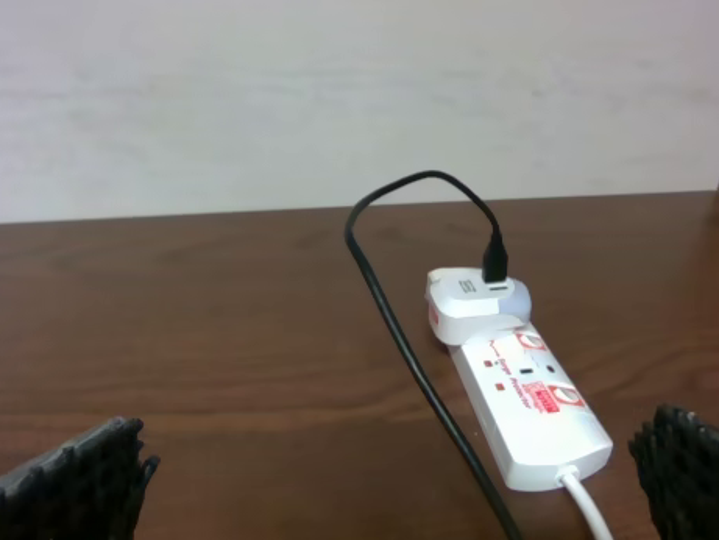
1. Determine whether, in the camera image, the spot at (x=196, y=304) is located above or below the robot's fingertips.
above
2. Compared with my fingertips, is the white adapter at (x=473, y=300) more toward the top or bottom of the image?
top
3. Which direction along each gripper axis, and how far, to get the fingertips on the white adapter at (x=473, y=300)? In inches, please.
right 2.6; down 3.7; forward 10.0
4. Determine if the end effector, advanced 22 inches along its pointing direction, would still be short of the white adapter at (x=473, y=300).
no
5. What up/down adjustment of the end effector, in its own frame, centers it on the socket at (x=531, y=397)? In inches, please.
down 4.8
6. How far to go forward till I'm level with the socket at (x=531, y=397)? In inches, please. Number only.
7.1
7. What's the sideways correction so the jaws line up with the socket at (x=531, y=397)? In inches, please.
right 3.6
